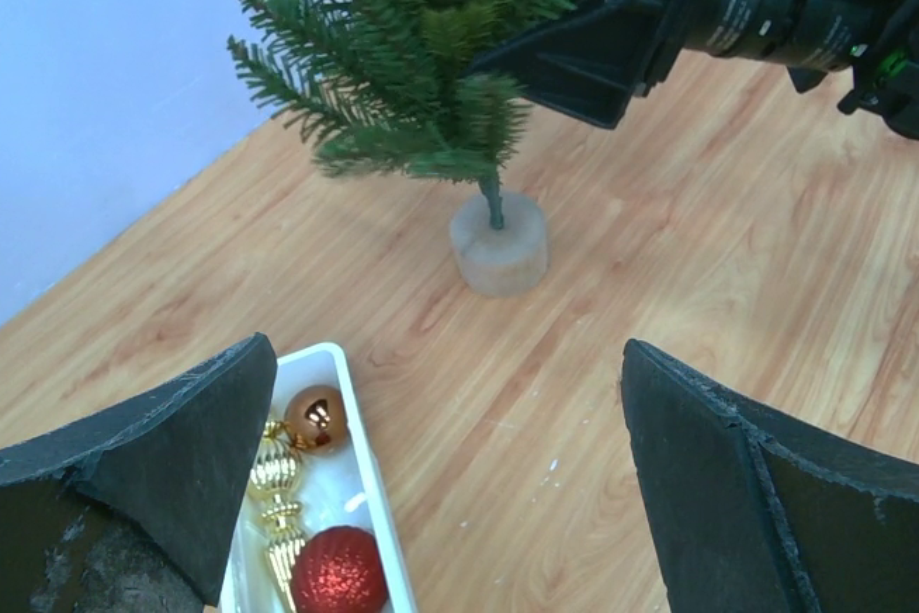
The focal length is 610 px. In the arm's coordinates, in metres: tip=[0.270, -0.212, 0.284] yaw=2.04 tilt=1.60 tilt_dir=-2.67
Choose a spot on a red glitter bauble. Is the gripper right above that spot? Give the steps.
Red glitter bauble: pixel (337, 578)
Spot straight below the gripper: (535, 611)
Error right in the image ~ -0.102 m
Error up in the image ~ 0.008 m
Image right, in the arm's axes = (cos(yaw), sin(yaw)) = (cos(2.04), sin(2.04)) = (-0.452, 0.892)
Image up, in the arm's axes = (-sin(yaw), cos(yaw)) = (-0.892, -0.452)
Move = error right * image right + error up * image up = -0.102 * (-0.452, 0.892) + 0.008 * (-0.892, -0.452) = (0.039, -0.095) m
Goal = tip + move = (0.270, -0.212) + (0.039, -0.095) = (0.309, -0.307) m
Distance to move = sqrt(0.039**2 + (-0.095)**2) = 0.103 m
Lined up (within 0.02 m)? 0.103 >= 0.02, so no
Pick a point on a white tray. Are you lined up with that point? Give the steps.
White tray: pixel (342, 492)
Spot straight below the gripper: (535, 611)
Error right in the image ~ -0.123 m
Error up in the image ~ 0.075 m
Image right, in the arm's axes = (cos(yaw), sin(yaw)) = (cos(2.04), sin(2.04)) = (-0.452, 0.892)
Image up, in the arm's axes = (-sin(yaw), cos(yaw)) = (-0.892, -0.452)
Move = error right * image right + error up * image up = -0.123 * (-0.452, 0.892) + 0.075 * (-0.892, -0.452) = (-0.011, -0.144) m
Goal = tip + move = (0.270, -0.212) + (-0.011, -0.144) = (0.259, -0.356) m
Distance to move = sqrt((-0.011)**2 + (-0.144)**2) = 0.144 m
Lined up (within 0.02 m)? 0.144 >= 0.02, so no
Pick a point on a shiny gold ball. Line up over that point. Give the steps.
Shiny gold ball: pixel (318, 422)
Spot straight below the gripper: (535, 611)
Error right in the image ~ -0.131 m
Error up in the image ~ 0.108 m
Image right, in the arm's axes = (cos(yaw), sin(yaw)) = (cos(2.04), sin(2.04)) = (-0.452, 0.892)
Image up, in the arm's axes = (-sin(yaw), cos(yaw)) = (-0.892, -0.452)
Move = error right * image right + error up * image up = -0.131 * (-0.452, 0.892) + 0.108 * (-0.892, -0.452) = (-0.037, -0.166) m
Goal = tip + move = (0.270, -0.212) + (-0.037, -0.166) = (0.233, -0.378) m
Distance to move = sqrt((-0.037)**2 + (-0.166)**2) = 0.170 m
Already lined up (within 0.02 m)? 0.170 >= 0.02, so no
